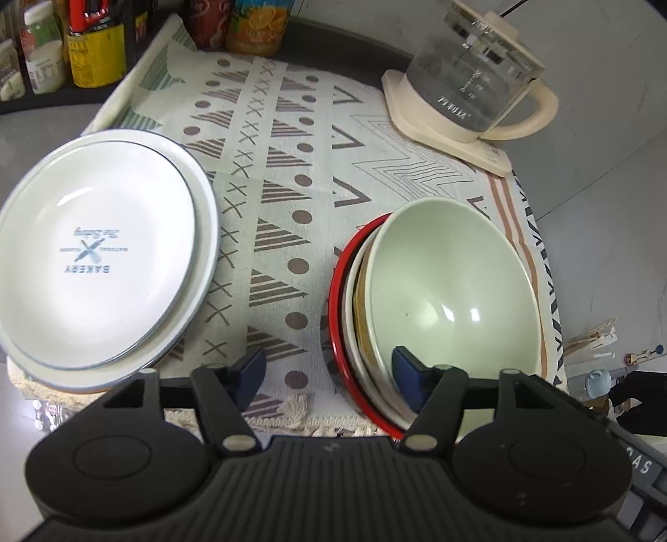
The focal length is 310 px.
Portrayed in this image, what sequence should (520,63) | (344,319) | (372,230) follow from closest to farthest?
(344,319) → (372,230) → (520,63)

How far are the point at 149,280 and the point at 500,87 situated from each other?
41.4 centimetres

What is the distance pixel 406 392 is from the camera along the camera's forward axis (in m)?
0.120

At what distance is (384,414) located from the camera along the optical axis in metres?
0.144

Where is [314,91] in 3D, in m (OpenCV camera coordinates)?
(-0.019, -0.240, 0.345)

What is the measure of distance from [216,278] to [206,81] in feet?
0.837

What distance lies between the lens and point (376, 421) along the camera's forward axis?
0.479ft

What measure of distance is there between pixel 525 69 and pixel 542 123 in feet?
0.353

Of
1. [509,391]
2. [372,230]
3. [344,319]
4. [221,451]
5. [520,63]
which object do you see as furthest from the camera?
[520,63]

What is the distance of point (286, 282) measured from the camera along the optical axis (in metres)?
0.245

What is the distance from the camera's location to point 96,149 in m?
0.178

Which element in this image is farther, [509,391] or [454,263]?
[454,263]

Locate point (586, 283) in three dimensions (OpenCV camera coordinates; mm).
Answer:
(809, 16, 732)

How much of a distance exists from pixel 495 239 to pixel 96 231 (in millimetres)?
296

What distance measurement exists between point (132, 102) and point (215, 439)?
34.4cm

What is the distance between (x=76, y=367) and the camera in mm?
132

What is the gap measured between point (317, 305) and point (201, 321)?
9.1 centimetres

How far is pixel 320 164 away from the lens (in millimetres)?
302

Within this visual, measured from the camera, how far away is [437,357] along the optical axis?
0.706 feet

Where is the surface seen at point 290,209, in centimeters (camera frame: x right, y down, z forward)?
(-3.5, -6.0, 26.7)

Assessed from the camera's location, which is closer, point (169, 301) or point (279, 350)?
point (169, 301)

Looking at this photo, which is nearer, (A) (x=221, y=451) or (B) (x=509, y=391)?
(A) (x=221, y=451)

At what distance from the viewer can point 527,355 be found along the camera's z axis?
0.606ft
